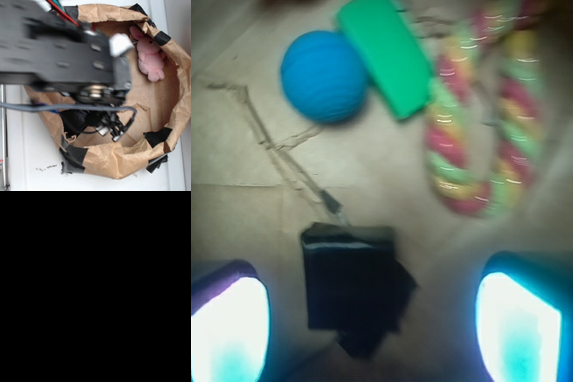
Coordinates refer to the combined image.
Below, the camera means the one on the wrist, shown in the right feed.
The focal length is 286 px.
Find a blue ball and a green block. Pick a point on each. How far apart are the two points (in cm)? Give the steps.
Blue ball: at (324, 77), depth ≈ 12.6 cm
Green block: at (384, 50), depth ≈ 14.0 cm
Difference in the image plane ≈ 3.3 cm
Depth difference = 14.0 - 12.6 = 1.4 cm
Straight-line distance = √(difference in the image plane² + depth difference²) = √(3.3² + 1.4²) = 3.6 cm
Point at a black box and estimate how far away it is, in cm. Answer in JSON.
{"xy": [350, 283], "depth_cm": 13.7}
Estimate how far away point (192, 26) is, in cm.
14.6
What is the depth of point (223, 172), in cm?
15.9
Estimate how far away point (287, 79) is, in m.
0.129
